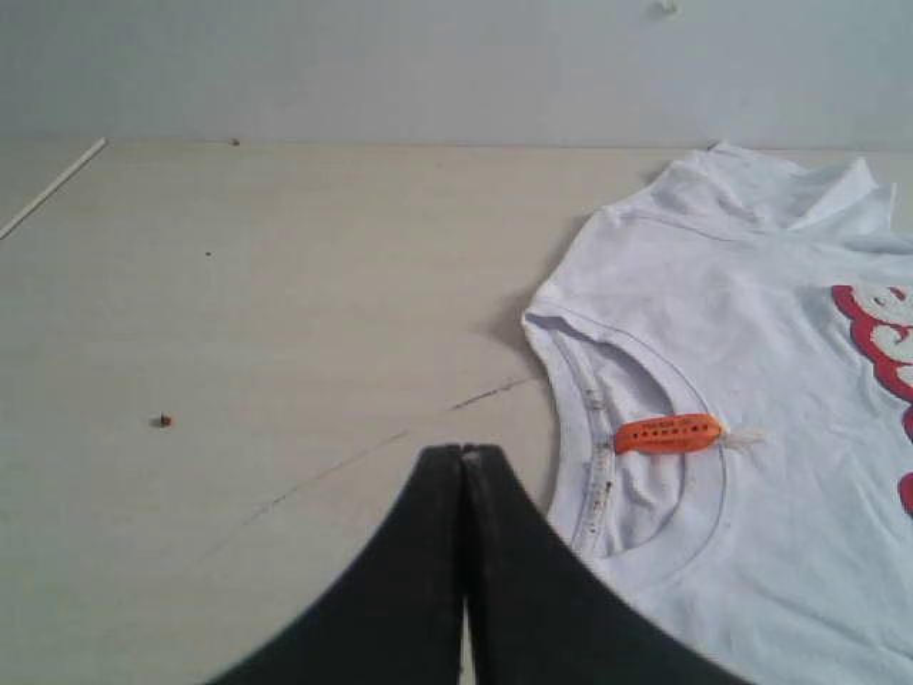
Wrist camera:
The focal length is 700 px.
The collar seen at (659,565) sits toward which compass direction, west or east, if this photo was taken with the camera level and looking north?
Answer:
East.
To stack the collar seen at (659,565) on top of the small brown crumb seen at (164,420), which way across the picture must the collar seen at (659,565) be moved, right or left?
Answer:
Left.
